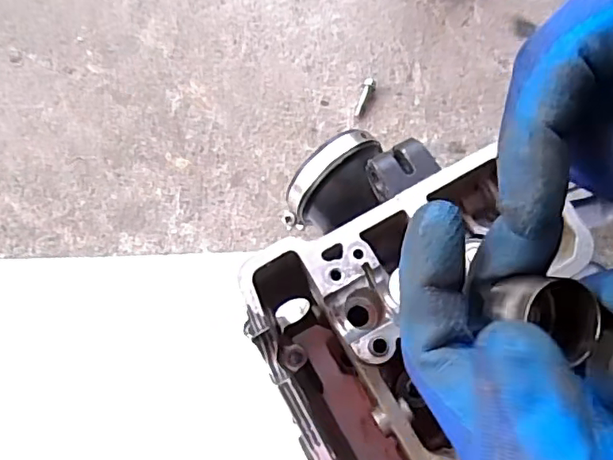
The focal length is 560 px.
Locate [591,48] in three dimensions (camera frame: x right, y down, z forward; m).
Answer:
(0.072, -0.046, 0.148)

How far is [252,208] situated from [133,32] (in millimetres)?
157

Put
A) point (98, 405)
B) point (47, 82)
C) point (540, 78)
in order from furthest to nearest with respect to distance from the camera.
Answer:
point (47, 82) > point (98, 405) > point (540, 78)

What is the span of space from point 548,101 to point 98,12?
353 mm

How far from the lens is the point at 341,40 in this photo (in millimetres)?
408

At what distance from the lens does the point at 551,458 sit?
0.359 ft

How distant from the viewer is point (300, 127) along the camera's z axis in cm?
39.3

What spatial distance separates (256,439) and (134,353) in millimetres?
91

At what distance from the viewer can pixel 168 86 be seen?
1.295ft

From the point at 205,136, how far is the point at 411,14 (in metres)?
0.17

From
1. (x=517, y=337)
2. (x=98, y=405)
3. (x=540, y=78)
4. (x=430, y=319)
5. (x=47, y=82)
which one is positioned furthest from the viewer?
(x=47, y=82)

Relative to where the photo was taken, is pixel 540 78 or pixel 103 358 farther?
pixel 103 358

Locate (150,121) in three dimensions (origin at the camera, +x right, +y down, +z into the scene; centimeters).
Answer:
(-10.9, -7.5, 38.8)

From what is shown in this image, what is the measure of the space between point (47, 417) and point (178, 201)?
0.513 feet

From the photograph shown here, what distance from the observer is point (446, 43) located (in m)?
0.41

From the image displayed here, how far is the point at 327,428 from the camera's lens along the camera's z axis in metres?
0.33

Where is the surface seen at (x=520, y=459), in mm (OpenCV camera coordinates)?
(42, 45, 112)

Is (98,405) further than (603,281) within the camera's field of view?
Yes

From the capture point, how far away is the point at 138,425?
0.33 m

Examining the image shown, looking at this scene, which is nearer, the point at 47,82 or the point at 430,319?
the point at 430,319

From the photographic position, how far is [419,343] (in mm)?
171

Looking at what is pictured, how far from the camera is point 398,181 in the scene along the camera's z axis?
0.866ft

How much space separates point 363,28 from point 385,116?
6.9cm
